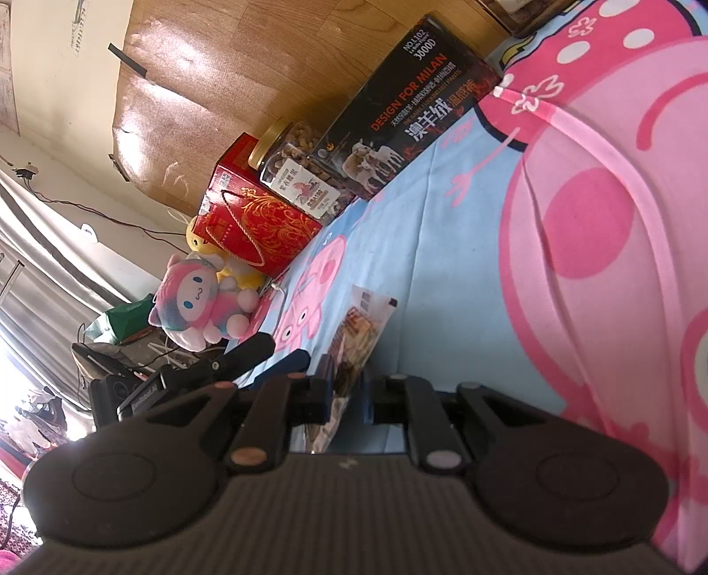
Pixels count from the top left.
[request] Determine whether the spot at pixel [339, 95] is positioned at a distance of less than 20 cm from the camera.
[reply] No.
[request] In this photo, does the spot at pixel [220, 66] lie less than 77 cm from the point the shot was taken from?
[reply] Yes.
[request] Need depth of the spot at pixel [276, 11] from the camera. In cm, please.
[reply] It's roughly 33.2 cm from the lens.
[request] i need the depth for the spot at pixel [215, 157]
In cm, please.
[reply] It's about 58.8 cm away.
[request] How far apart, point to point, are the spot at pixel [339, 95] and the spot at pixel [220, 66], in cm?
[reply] Estimated: 20.6 cm.
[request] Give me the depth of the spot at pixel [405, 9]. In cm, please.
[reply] About 30.4 cm from the camera.
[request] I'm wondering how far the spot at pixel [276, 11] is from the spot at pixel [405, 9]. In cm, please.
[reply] About 17.6 cm, straight-line.
